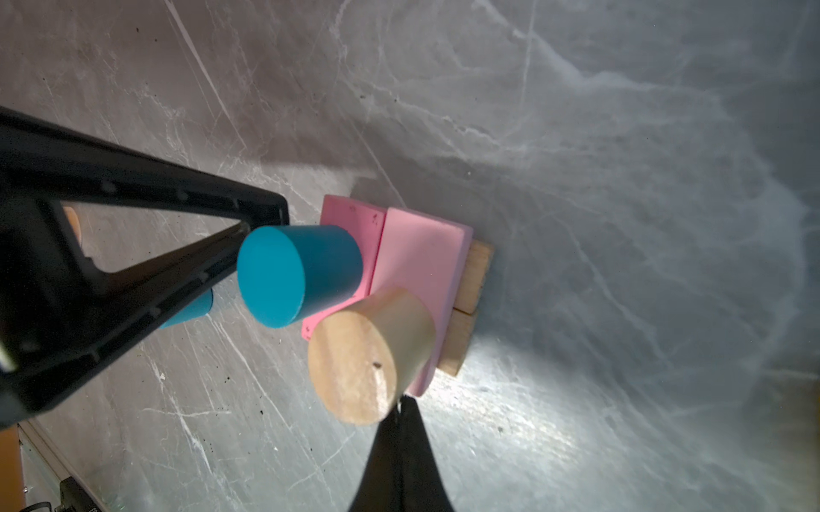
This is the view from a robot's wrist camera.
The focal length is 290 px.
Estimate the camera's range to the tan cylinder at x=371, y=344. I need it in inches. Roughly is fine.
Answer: Approximately 3 in.
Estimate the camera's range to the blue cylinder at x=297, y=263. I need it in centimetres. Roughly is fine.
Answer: 8 cm, roughly.
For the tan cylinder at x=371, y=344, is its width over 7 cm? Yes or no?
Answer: No.
